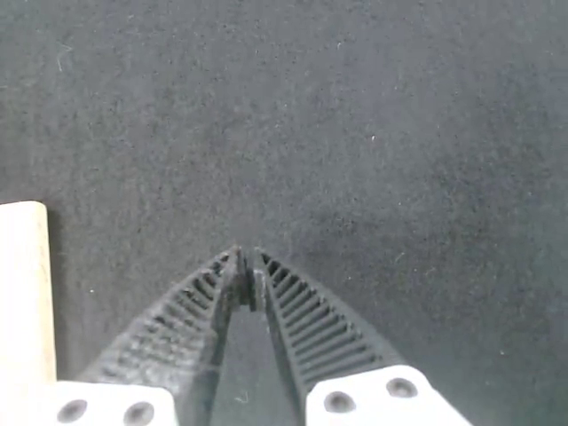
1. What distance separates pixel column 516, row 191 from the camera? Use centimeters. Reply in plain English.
Pixel column 516, row 191 has a depth from the camera of 17.0 centimeters.
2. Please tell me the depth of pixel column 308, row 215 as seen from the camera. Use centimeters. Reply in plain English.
Along the camera's viewing axis, pixel column 308, row 215 is 16.8 centimeters out.
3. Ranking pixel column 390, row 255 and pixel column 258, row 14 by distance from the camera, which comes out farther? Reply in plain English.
Of the two, pixel column 390, row 255 and pixel column 258, row 14, the farther is pixel column 258, row 14.
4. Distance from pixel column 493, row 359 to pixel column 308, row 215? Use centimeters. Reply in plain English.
Measured point to point, pixel column 308, row 215 and pixel column 493, row 359 are 9.0 centimeters apart.
